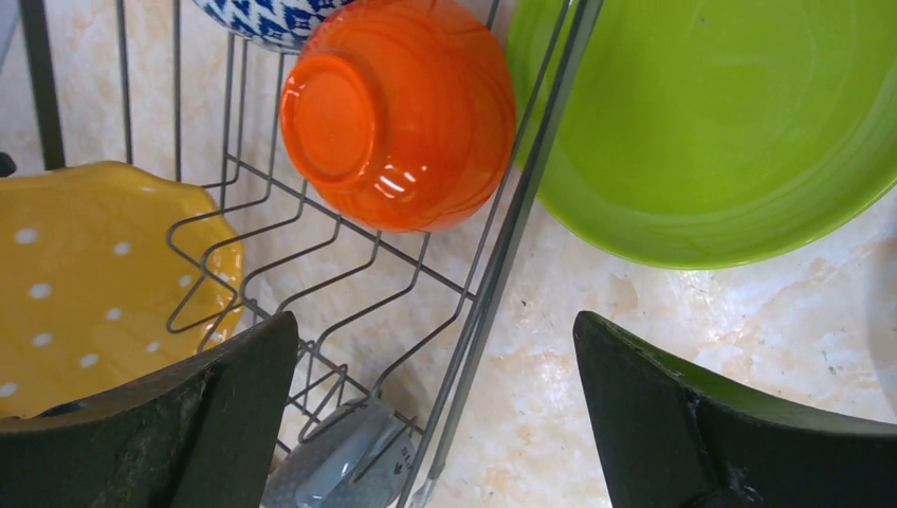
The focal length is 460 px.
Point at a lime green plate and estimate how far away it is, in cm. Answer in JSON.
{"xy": [718, 127], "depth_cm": 18.0}
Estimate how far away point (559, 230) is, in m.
0.232
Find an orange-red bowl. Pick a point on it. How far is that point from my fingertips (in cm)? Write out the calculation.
Where the fingertips would meet: pixel (436, 320), depth ≈ 14.9 cm
Orange-red bowl: pixel (403, 110), depth ≈ 17.2 cm
Forward = object depth − fingertip depth = 17.2 − 14.9 = 2.3 cm
Right of the fingertips ≈ -1.3 cm
Down from the fingertips ≈ -7.6 cm
Distance = √(forward² + right² + down²) = √(2.3² + (-1.3)² + (-7.6)²) = 8.0 cm
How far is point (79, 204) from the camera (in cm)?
22.7
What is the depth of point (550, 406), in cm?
26.7
